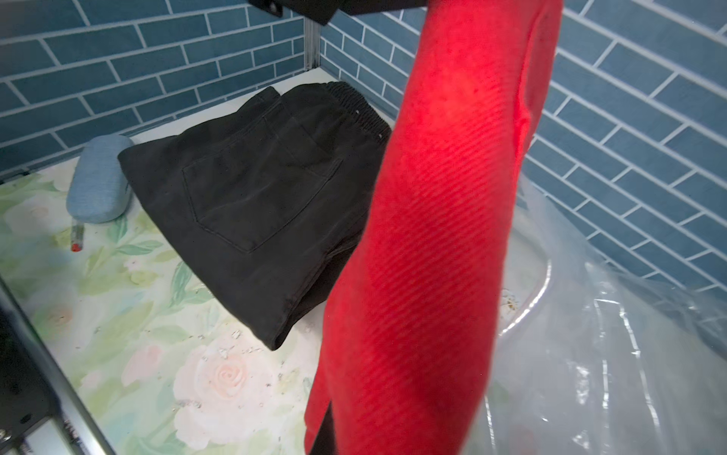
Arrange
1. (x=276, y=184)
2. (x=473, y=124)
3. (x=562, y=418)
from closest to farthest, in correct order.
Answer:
(x=473, y=124) < (x=276, y=184) < (x=562, y=418)

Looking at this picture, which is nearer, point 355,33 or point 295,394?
point 295,394

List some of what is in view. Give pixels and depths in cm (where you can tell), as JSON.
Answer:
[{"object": "grey-blue oval case", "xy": [101, 179], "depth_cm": 37.7}, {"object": "red-tipped pen", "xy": [76, 236], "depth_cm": 36.1}, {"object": "red cloth", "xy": [432, 236]}]

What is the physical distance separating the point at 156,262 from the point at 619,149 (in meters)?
0.776

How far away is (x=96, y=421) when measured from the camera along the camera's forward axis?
27.5 cm

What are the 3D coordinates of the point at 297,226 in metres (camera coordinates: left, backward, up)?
(0.076, -0.283, 0.009)

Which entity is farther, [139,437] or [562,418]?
[562,418]

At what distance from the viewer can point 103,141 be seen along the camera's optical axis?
1.346 feet

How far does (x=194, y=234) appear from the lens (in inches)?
10.82

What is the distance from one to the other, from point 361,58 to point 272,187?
534mm

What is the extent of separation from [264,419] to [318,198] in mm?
254

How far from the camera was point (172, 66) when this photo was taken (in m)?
0.506

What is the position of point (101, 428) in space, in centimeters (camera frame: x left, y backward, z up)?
(28.4, -27.3, -19.2)

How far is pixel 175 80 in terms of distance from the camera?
0.527 meters

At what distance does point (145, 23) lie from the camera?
441mm

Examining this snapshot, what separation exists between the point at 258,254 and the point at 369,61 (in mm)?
603

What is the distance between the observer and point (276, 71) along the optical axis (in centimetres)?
69.5

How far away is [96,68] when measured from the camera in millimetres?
428
